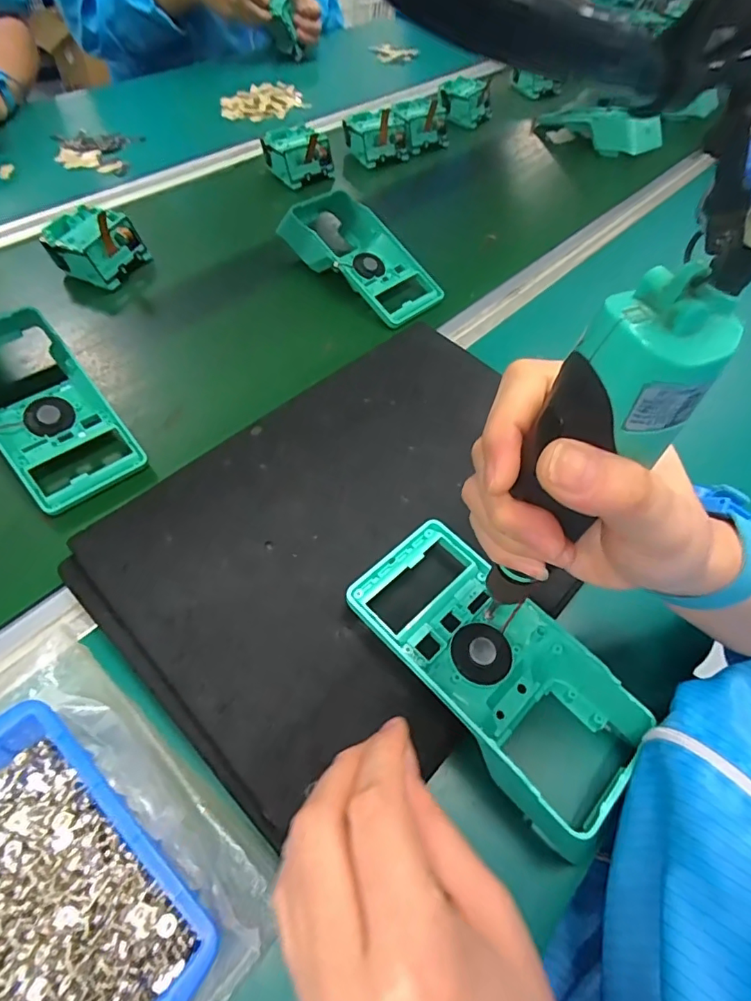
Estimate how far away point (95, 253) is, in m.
0.509
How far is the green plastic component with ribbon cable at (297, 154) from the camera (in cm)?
67.7
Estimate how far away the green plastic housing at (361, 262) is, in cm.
54.6
